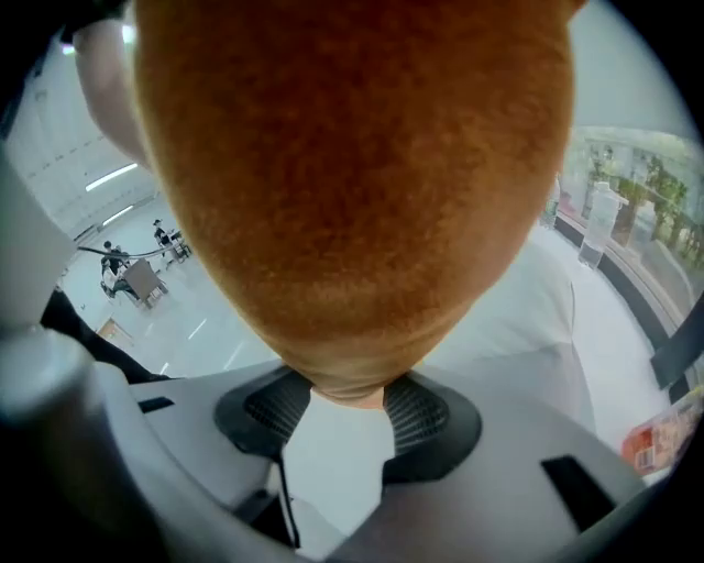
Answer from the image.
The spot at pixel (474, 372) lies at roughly 0.241 meters from the camera.
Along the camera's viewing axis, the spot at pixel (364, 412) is 0.309 meters out.
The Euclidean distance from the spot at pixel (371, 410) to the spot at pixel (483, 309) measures 0.322 meters.
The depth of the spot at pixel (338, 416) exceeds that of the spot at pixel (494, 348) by 0.070 meters.
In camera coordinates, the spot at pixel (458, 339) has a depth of 0.311 meters.
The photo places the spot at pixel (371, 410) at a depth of 0.313 meters.
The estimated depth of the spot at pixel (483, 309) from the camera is 0.276 meters.
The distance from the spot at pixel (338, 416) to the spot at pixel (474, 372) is 0.292 meters.
